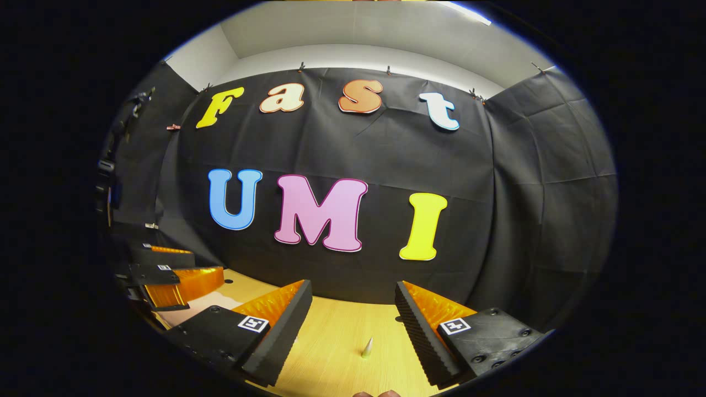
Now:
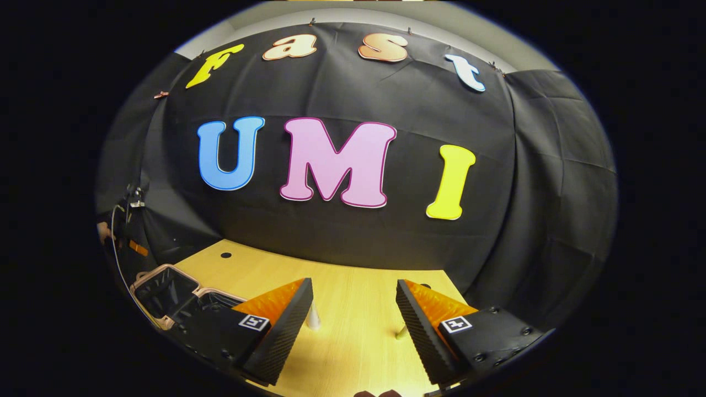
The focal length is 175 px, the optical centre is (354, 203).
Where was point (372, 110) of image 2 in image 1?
[347, 166]
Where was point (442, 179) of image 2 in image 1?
[413, 225]
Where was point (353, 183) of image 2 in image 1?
[332, 232]
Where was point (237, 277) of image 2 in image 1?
[238, 300]
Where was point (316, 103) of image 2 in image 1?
[302, 160]
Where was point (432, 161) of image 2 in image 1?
[402, 209]
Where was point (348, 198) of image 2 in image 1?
[329, 244]
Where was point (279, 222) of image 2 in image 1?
[274, 259]
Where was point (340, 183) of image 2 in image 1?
[321, 231]
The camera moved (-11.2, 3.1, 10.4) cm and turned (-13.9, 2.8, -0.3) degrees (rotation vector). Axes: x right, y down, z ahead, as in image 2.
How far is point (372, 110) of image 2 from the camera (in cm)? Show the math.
Same point in image 1: (347, 166)
Lens distortion: too large to triangulate
Depth ≈ 49.1 cm
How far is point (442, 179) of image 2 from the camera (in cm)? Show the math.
Same point in image 1: (413, 225)
Lens distortion: too large to triangulate
Depth ≈ 54.6 cm
